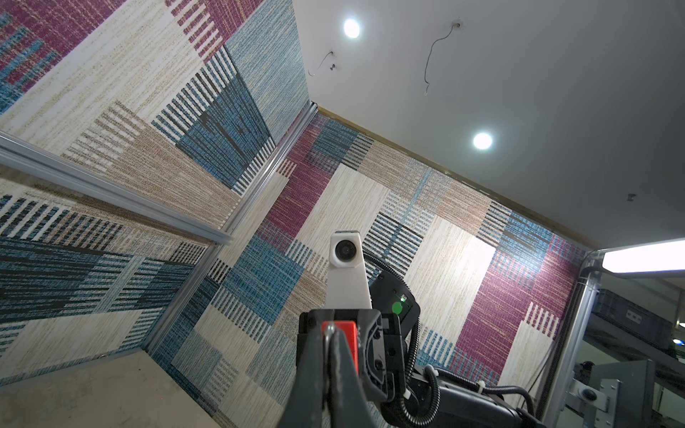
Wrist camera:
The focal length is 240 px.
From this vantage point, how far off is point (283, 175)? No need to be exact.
around 887 millimetres

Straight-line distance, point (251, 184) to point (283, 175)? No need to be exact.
around 116 millimetres

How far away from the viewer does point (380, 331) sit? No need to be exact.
around 222 millimetres

